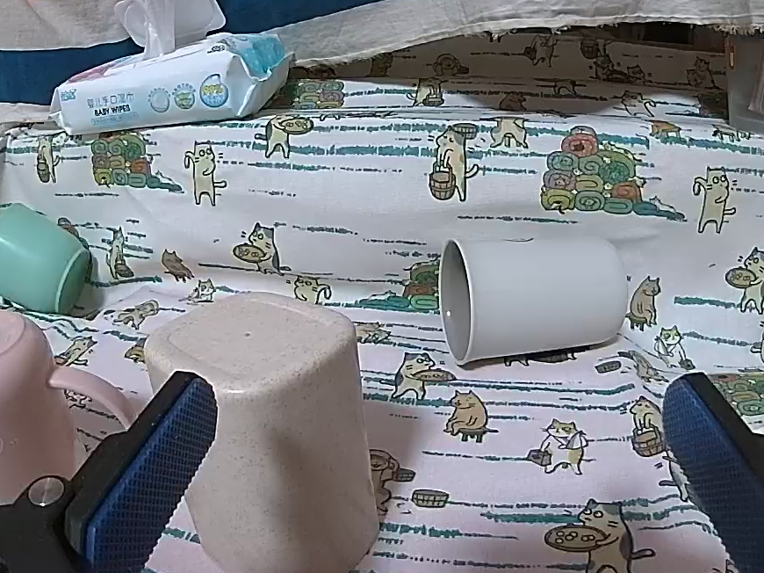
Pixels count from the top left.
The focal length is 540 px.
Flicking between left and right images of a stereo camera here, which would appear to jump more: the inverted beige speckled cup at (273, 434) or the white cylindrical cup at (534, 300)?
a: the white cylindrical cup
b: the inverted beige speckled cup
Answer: b
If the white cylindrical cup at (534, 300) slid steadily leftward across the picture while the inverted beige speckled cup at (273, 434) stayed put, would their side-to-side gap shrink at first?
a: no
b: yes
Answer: b
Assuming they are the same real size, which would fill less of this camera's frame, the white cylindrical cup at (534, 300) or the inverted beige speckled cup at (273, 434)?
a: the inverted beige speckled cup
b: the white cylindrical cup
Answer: b
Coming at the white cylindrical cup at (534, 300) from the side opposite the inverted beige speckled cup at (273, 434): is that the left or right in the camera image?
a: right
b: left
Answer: a
